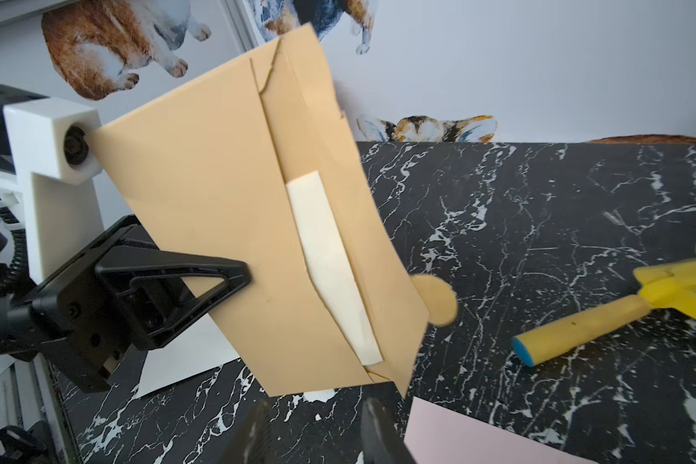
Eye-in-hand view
<question>Camera view: the paper at column 479, row 462 left or right of the gripper?</question>
<answer>right</answer>
<question>how far forward must the claw go to be level with the paper at column 479, row 462
Use centimeters. Digits only.</question>
<answer>6.6</answer>
